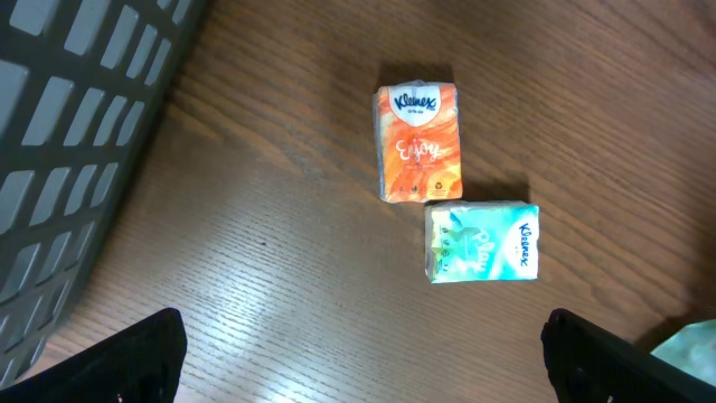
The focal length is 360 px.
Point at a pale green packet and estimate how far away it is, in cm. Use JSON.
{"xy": [481, 234], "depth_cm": 23.7}
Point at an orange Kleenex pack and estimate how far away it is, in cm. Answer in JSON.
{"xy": [416, 105], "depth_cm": 22.9}
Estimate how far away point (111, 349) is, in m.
0.071
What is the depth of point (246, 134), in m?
0.249
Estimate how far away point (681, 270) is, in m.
0.287
